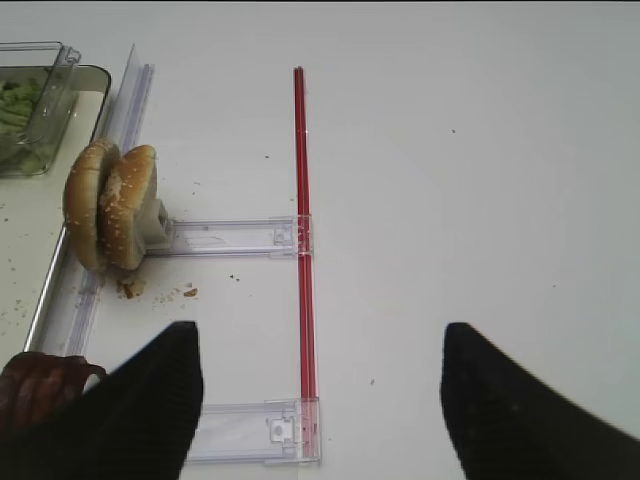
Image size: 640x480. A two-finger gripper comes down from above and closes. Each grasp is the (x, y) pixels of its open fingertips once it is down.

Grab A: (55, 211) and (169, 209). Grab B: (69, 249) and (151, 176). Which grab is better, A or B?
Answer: A

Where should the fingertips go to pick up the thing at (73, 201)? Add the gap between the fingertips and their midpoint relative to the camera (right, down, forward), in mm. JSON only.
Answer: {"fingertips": [[52, 199], [179, 190]], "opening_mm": 85, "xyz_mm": [-144, -21, 343]}

